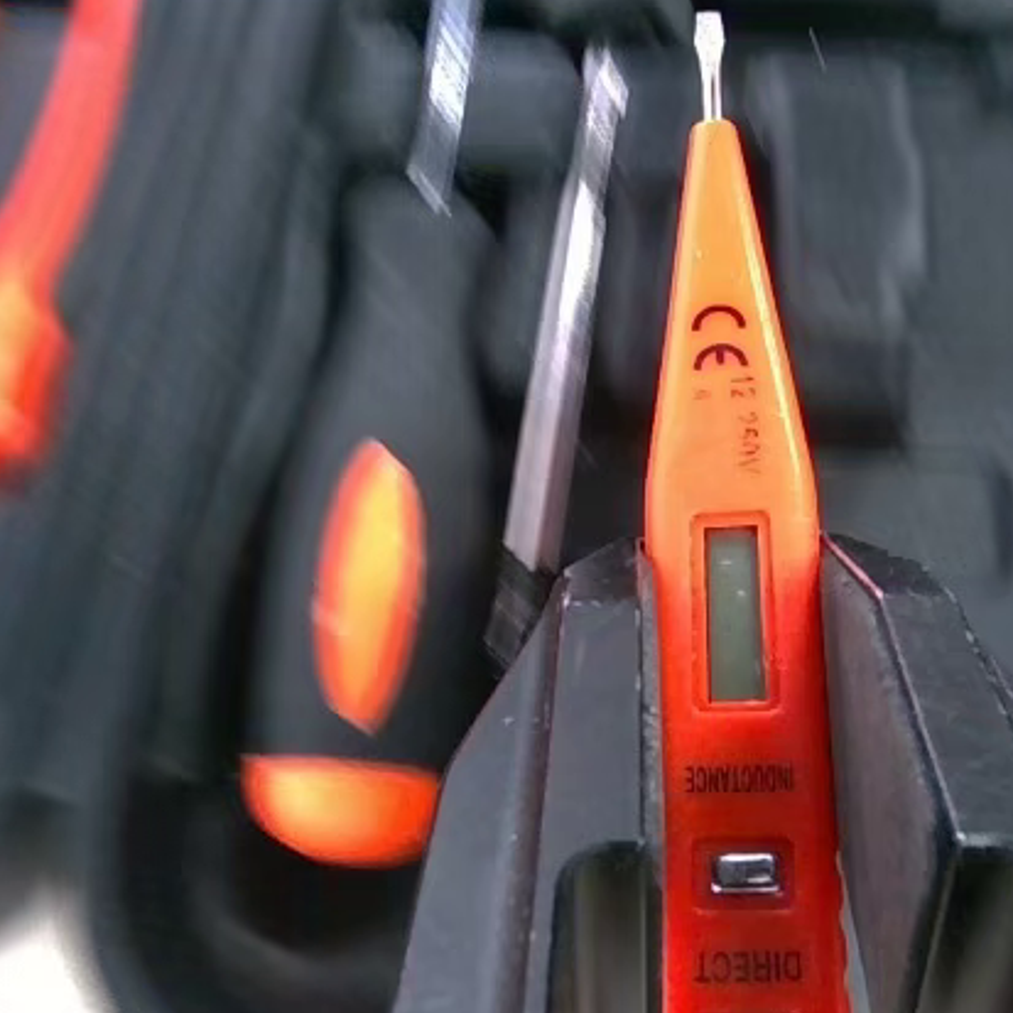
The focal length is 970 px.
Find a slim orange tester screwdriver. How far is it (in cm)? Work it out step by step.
Location: (714, 496)
Edge pixels: (643, 547), (820, 541)
Apparent size = sqrt((820 - 643)^2 + (547 - 541)^2) = 177 px
Physical size ≈ 1.7 cm
Distance from the camera = focal length * physical size / apparent size = 970 * 1.7 / 177 = 9.3 cm
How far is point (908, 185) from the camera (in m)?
0.13
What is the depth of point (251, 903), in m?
0.10
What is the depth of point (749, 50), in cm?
15.0
